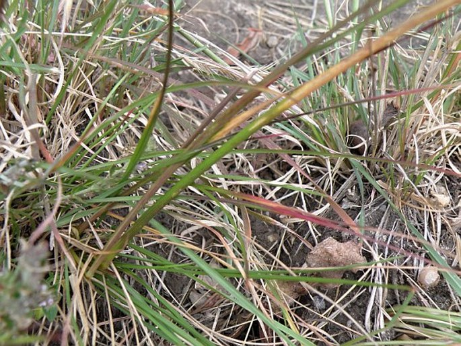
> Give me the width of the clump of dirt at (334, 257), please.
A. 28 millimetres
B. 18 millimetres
A. 28 millimetres
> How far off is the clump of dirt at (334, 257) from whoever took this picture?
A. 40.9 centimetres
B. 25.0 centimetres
A. 40.9 centimetres
